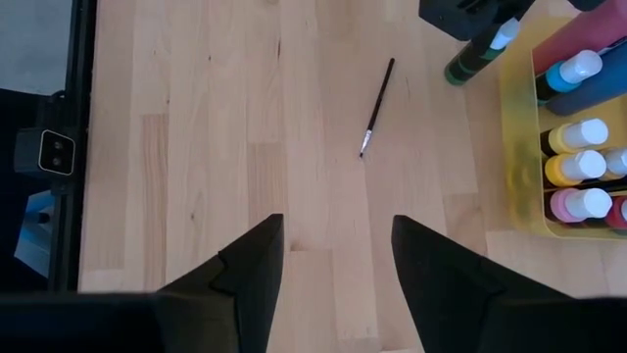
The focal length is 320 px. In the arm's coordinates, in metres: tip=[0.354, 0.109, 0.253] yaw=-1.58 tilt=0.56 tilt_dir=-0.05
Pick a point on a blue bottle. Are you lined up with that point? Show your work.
Blue bottle: pixel (566, 74)
Spot straight below the gripper: (314, 236)
Error right in the image ≈ 0.260 m
Error up in the image ≈ 0.166 m
Image right, in the arm's axes = (cos(yaw), sin(yaw)) = (cos(-1.58), sin(-1.58)) = (-0.009, -1.000)
Image up, in the arm's axes = (-sin(yaw), cos(yaw)) = (1.000, -0.009)
Move = error right · image right + error up · image up = 0.260 · (-0.009, -1.000) + 0.166 · (1.000, -0.009) = (0.164, -0.261) m
New position = tip + move = (0.354, 0.109) + (0.164, -0.261) = (0.518, -0.152) m
Distance to move = √(0.164² + (-0.261)²) = 0.308 m
Lined up (within 0.02 m)? 0.308 ≥ 0.02, so no
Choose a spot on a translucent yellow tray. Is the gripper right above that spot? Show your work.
Translucent yellow tray: pixel (527, 121)
Spot straight below the gripper: (314, 236)
Error right in the image ≈ 0.239 m
Error up in the image ≈ 0.128 m
Image right, in the arm's axes = (cos(yaw), sin(yaw)) = (cos(-1.58), sin(-1.58)) = (-0.009, -1.000)
Image up, in the arm's axes = (-sin(yaw), cos(yaw)) = (1.000, -0.009)
Move = error right · image right + error up · image up = 0.239 · (-0.009, -1.000) + 0.128 · (1.000, -0.009) = (0.126, -0.240) m
New position = tip + move = (0.354, 0.109) + (0.126, -0.240) = (0.480, -0.131) m
Distance to move = √(0.126² + (-0.240)²) = 0.271 m
Lined up (within 0.02 m)? 0.271 ≥ 0.02, so no
